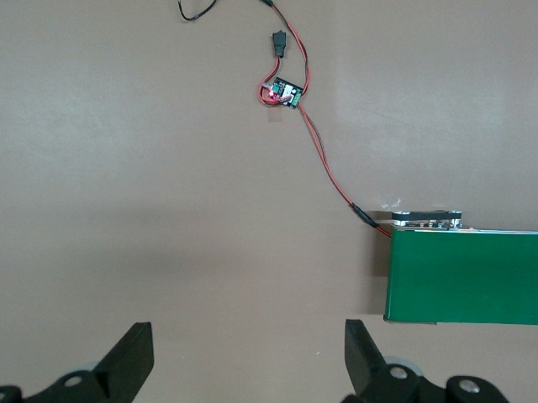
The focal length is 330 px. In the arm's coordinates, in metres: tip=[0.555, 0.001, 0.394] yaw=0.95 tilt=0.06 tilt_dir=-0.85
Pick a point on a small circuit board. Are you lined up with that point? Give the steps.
Small circuit board: pixel (284, 90)
Going straight down, the gripper lands at: (269, 207)
Error right in the picture ≈ 0.028 m
Error up in the picture ≈ 0.192 m
Picture right, in the arm's axes = (cos(yaw), sin(yaw)) = (cos(0.95), sin(0.95)) = (0.582, 0.813)
Picture up, in the arm's axes = (-sin(yaw), cos(yaw)) = (-0.813, 0.582)
Move = error right × picture right + error up × picture up = 0.028 × (0.582, 0.813) + 0.192 × (-0.813, 0.582) = (-0.140, 0.135) m
New position = tip + move = (0.555, 0.001) + (-0.140, 0.135) = (0.415, 0.136) m
Distance to move = √((-0.140)² + 0.135²) = 0.194 m
Lined up (within 0.02 m)? 0.194 ≥ 0.02, so no
